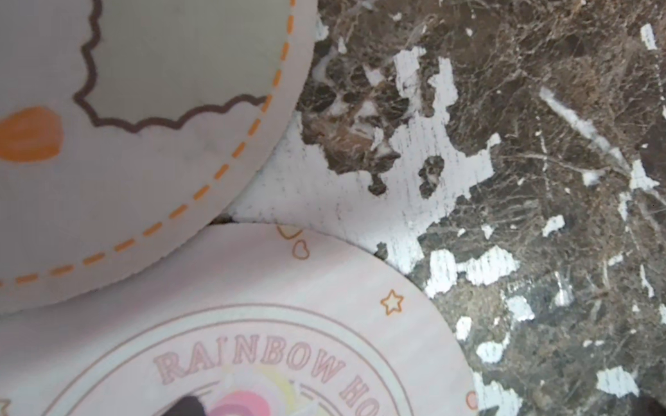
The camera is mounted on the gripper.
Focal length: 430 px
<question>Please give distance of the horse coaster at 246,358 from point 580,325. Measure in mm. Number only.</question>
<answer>135</answer>
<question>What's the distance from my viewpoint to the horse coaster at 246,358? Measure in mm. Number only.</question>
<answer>153</answer>
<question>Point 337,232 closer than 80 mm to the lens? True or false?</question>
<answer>false</answer>
